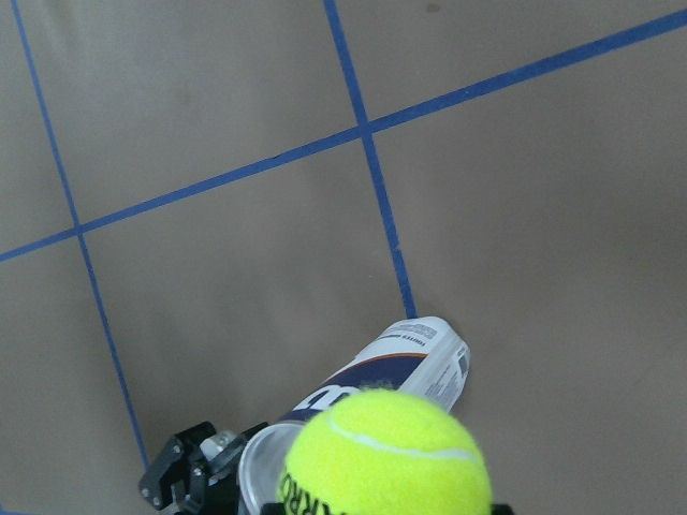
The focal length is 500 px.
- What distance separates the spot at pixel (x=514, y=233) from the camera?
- 37.3 centimeters
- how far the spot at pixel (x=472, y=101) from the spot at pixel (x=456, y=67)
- 2.9 centimeters
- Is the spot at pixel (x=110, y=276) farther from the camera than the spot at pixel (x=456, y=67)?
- yes
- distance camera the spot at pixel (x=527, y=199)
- 36.4 centimeters
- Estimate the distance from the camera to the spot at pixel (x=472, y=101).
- 37.0 centimeters
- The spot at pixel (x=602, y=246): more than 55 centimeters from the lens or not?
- no
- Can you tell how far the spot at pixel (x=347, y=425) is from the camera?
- 15.1 centimeters
